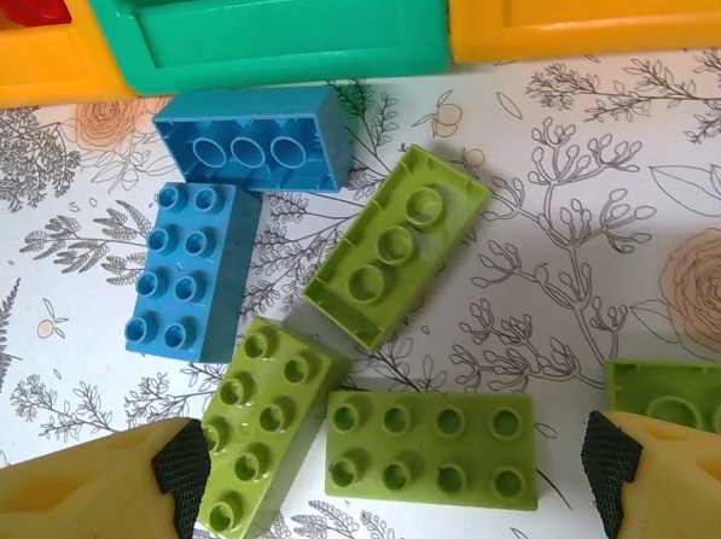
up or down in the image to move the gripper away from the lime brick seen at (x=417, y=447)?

up

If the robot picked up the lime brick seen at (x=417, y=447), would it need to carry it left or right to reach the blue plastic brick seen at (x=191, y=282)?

left

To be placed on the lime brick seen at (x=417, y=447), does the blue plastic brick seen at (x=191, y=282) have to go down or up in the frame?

down

